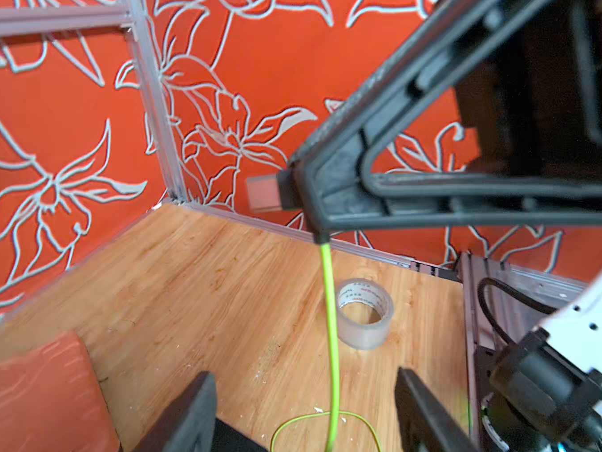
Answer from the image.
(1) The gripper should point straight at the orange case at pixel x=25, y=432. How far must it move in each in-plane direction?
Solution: Left by 11.5 inches, down by 9.7 inches
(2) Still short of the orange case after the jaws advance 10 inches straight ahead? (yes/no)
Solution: No
